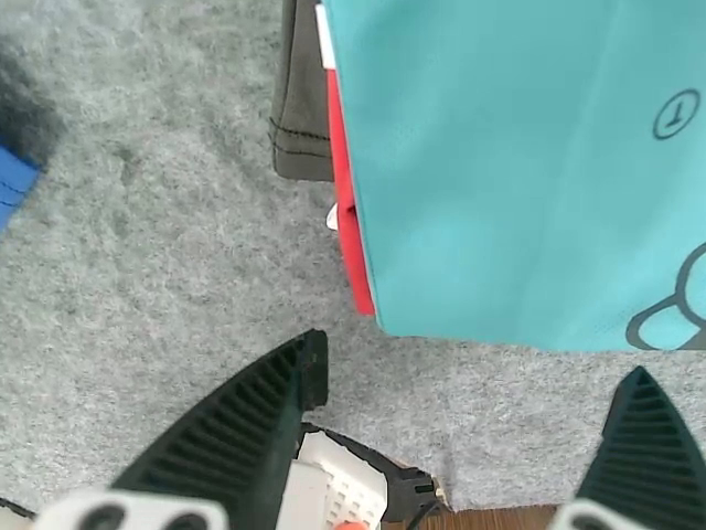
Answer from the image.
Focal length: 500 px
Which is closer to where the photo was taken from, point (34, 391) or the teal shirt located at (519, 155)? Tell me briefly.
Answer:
The teal shirt located at (519, 155) is closer.
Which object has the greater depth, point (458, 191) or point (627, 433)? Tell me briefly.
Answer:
Point (458, 191) sits farther back.
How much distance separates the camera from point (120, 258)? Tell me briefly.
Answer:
About 20.8 centimeters.
